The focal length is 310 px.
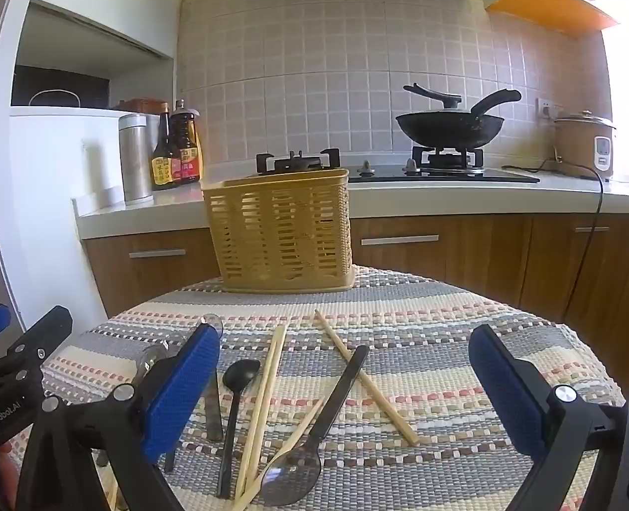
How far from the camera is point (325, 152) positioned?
78.9 centimetres

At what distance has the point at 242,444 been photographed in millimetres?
186

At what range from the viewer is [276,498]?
143mm

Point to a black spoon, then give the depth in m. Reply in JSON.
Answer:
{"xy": [240, 375], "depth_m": 0.253}

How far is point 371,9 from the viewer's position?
838mm

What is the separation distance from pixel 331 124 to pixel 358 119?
0.312 feet

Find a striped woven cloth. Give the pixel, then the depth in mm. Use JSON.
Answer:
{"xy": [446, 349], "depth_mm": 255}

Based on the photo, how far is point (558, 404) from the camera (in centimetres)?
5.4

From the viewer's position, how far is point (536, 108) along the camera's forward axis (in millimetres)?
911

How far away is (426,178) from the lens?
1.876 feet

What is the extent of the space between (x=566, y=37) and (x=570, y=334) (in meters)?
1.488

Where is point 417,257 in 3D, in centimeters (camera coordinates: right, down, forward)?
(19.0, 0.4, 54.6)

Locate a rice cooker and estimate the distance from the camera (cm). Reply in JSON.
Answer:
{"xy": [584, 143], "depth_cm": 70.0}

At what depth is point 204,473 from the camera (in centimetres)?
16.0

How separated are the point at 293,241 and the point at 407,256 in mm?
263

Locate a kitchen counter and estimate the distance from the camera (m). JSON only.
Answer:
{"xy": [446, 198], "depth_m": 0.491}

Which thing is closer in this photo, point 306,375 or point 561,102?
point 306,375

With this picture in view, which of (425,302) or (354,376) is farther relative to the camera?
(425,302)

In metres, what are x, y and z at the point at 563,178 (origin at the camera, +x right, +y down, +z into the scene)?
(0.734, -0.226, 0.665)

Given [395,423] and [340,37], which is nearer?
[395,423]

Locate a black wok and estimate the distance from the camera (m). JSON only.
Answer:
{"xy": [449, 125], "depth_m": 0.639}

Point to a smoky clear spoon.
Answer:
[308, 449]

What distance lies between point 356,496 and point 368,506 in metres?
0.011
